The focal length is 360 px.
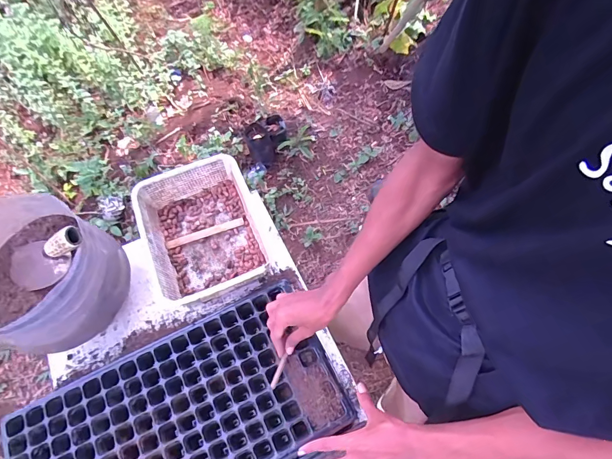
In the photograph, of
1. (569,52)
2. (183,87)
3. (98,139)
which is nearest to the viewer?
(569,52)

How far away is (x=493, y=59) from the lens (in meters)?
0.269

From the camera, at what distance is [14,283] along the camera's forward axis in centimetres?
65.8

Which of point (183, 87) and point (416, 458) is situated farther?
point (183, 87)

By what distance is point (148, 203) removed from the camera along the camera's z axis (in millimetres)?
791

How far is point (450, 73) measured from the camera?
319mm

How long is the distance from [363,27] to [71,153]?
1673mm

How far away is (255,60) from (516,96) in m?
2.055

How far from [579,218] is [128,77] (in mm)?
1988

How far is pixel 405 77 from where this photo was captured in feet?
6.274

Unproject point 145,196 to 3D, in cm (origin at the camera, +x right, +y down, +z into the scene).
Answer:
(-33.4, -6.6, 77.7)

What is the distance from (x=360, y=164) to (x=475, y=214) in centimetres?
134.8

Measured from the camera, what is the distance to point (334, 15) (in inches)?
83.09

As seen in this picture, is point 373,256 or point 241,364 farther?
point 241,364

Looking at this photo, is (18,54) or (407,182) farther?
(18,54)

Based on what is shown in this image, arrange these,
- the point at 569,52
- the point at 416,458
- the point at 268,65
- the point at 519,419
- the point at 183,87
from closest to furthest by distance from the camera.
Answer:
1. the point at 569,52
2. the point at 519,419
3. the point at 416,458
4. the point at 183,87
5. the point at 268,65

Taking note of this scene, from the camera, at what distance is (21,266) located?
0.669 m

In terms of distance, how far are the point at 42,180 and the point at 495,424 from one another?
191.7 cm

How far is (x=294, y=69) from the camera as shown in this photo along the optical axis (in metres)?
2.098

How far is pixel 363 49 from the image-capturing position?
2.069 m

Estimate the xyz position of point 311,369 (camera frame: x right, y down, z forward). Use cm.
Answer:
(1.1, 24.2, 60.3)

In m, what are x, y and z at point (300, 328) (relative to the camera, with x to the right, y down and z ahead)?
(-0.007, 0.160, 0.568)

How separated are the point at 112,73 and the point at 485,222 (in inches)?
75.42
